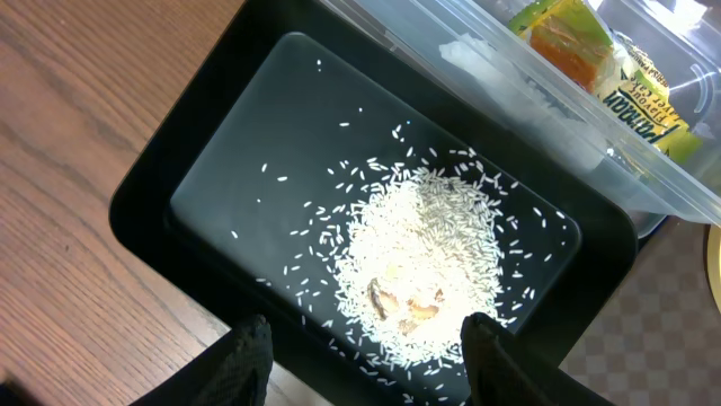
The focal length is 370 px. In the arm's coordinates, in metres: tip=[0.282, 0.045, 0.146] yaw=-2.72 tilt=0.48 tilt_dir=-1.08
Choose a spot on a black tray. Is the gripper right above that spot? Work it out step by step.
Black tray: pixel (216, 208)
Where the gripper would land: (369, 259)
Gap right in the picture ≈ -0.106 m
Gap up in the picture ≈ 0.034 m
Picture right, in the arm's axes = (cos(yaw), sin(yaw)) = (cos(-2.72), sin(-2.72)) = (-0.912, -0.409)
Picture up, in the arm's axes = (-sin(yaw), cos(yaw)) = (0.409, -0.912)
Move = gap right * picture right + gap up * picture up = -0.106 * (-0.912, -0.409) + 0.034 * (0.409, -0.912) = (0.111, 0.012) m
Target = tip + move = (0.282, 0.045) + (0.111, 0.012) = (0.393, 0.057) m
Distance to move = sqrt(0.111^2 + 0.012^2) = 0.112 m
Lined up (within 0.02 m)? 0.112 >= 0.02, so no
